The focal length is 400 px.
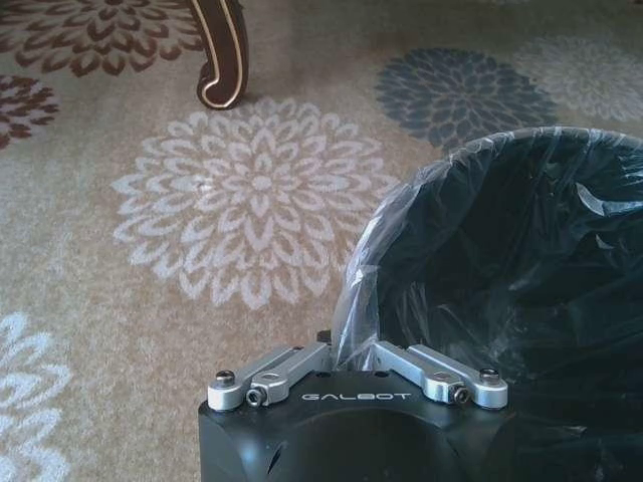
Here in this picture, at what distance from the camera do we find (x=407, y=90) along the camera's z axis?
81.3 centimetres

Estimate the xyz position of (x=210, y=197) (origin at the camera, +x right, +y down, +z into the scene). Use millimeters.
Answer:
(-176, -77, 618)

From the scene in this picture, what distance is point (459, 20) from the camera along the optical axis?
3.281 feet

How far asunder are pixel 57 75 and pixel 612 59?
1227mm

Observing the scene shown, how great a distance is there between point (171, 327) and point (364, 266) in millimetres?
408

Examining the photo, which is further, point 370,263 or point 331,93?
point 331,93

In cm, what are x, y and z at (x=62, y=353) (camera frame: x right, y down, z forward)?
(-31.0, 12.8, 46.7)

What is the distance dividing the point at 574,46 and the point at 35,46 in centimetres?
121.8

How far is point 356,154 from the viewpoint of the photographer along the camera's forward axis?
696 mm

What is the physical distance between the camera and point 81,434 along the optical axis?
42.2cm

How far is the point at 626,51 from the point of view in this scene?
968 mm

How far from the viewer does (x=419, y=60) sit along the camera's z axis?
0.88 metres

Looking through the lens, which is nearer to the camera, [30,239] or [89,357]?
[89,357]

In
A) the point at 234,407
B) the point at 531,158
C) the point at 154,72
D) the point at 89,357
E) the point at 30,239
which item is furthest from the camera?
the point at 154,72

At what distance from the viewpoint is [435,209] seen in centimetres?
18.1

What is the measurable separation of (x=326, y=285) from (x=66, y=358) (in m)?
0.33

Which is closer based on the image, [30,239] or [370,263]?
[370,263]

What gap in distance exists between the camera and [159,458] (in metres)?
0.41

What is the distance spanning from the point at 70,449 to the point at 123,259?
236 mm

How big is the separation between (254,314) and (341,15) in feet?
2.66

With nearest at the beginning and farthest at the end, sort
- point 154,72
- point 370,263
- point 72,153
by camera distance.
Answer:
1. point 370,263
2. point 72,153
3. point 154,72

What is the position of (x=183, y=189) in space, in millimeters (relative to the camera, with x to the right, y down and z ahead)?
(-220, -90, 623)

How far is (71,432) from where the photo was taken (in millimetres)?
421
